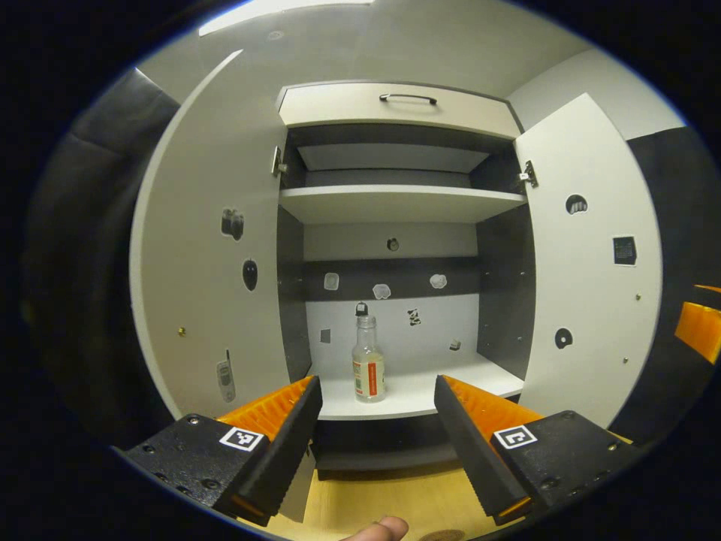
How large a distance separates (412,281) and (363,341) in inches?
3.33

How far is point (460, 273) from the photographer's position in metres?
0.198

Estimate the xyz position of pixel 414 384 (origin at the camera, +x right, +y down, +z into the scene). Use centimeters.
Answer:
(3.8, 9.4, 15.3)

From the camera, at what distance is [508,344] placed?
14.6 cm

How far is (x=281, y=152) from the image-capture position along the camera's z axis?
11.1 centimetres

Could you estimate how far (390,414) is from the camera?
11.3 cm

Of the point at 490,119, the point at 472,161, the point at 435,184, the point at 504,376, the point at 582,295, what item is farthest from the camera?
the point at 435,184

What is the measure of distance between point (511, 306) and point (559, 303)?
0.052 m

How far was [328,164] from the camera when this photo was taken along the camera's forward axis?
0.587 feet

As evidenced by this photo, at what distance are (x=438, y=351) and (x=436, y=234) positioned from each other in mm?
119

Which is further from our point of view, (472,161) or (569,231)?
(472,161)

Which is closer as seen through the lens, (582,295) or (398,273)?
(582,295)

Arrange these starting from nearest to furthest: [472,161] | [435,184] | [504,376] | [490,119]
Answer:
[490,119]
[504,376]
[472,161]
[435,184]

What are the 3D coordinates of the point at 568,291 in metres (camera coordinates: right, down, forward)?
(0.106, 0.012, 0.088)

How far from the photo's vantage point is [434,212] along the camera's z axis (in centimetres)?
16.0

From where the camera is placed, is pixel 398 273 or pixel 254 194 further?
pixel 398 273

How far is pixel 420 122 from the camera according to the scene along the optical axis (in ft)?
0.369

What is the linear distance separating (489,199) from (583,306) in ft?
0.287

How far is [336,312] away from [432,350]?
0.308 ft

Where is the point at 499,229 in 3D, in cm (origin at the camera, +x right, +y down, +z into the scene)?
(10.5, -3.6, 15.8)

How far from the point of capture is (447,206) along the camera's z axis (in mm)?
143

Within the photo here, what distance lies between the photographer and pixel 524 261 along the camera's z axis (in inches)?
5.12

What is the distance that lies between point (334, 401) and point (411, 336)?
0.094m
